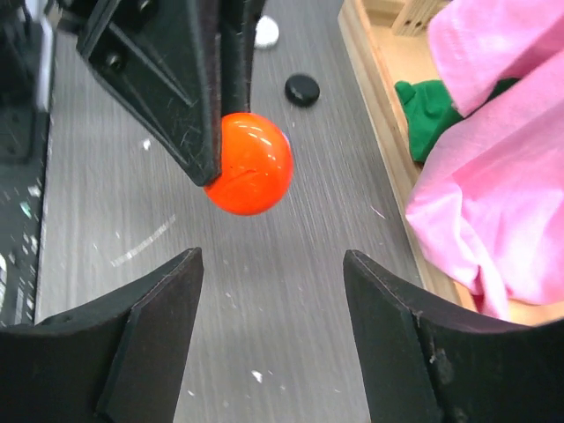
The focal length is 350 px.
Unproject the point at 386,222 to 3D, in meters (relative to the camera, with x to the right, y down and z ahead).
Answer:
(0.137, 0.009, 0.434)

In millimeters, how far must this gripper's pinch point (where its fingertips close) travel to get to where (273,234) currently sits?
242

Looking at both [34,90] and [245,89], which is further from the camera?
[34,90]

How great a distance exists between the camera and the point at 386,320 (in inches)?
3.65

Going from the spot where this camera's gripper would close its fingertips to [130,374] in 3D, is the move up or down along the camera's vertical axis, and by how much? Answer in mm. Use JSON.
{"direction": "down", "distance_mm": 19}

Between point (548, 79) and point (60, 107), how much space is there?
1.490ft

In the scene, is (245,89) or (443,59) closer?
(245,89)

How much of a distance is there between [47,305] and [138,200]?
12.9 centimetres

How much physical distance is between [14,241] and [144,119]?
25.9 centimetres

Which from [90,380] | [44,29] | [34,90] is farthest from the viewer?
[44,29]

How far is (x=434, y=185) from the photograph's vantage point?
0.317 meters

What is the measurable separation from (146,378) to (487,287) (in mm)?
369

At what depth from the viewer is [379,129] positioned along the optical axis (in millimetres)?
478

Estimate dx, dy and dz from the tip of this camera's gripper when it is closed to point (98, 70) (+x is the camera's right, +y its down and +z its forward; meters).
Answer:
(-0.079, -0.084, 0.007)

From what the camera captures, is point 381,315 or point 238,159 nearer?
point 381,315

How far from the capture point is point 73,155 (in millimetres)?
371

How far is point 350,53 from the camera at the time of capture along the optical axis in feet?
1.755

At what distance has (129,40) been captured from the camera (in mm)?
151

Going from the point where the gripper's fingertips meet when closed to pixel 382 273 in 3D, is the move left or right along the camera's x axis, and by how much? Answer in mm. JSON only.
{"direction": "right", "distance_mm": 36}

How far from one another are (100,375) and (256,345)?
11.49 inches

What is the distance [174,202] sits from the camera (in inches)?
14.88

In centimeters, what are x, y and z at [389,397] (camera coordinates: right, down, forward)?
(2.9, 4.8, 9.0)

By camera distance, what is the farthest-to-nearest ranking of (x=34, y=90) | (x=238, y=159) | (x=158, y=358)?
(x=34, y=90)
(x=238, y=159)
(x=158, y=358)

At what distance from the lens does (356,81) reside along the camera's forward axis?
1.708 ft

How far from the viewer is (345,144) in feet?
1.535

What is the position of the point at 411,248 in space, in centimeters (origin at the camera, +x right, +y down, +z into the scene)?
(16.6, 4.1, 42.7)

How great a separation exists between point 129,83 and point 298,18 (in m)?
0.469
